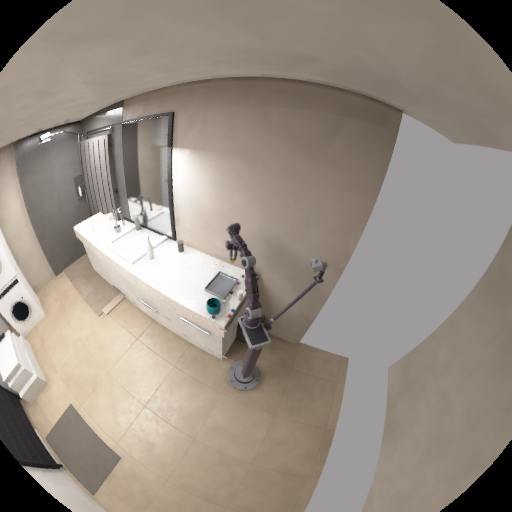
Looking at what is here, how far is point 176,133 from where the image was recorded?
51.64 inches

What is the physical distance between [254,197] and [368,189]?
2.713ft

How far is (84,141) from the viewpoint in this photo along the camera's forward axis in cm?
169.0

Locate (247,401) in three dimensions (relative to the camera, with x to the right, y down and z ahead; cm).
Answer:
(-8.8, 149.9, 155.5)

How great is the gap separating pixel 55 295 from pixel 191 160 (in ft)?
10.596

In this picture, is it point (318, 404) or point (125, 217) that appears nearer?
point (318, 404)

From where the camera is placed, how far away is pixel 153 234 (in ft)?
6.802

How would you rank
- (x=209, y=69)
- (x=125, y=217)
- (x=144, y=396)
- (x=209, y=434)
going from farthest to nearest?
(x=125, y=217) > (x=144, y=396) > (x=209, y=434) > (x=209, y=69)

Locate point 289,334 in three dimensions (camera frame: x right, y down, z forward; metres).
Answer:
(0.403, 0.945, 2.129)

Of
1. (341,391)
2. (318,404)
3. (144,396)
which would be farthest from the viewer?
(341,391)

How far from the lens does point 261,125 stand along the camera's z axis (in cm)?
107.4

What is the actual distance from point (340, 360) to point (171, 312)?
2117 mm

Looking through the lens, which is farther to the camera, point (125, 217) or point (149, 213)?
point (125, 217)

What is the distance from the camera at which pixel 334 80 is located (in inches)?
26.03

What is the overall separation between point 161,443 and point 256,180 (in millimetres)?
2519

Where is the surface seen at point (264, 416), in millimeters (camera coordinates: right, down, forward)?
(86, 1622, 1436)

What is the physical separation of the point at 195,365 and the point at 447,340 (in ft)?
8.957

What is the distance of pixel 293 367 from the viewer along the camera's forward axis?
1.931m

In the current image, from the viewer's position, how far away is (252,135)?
113.6 centimetres

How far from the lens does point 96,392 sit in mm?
1157

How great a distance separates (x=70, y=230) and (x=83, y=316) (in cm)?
169.2

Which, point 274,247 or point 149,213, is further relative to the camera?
point 149,213

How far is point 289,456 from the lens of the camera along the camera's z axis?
1.075m
